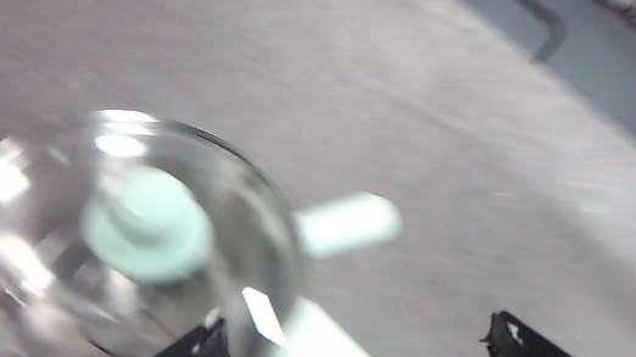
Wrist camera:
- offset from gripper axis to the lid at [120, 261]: 105 mm left, 39 mm down
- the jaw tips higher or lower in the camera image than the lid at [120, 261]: lower
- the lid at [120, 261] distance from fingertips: 158 mm
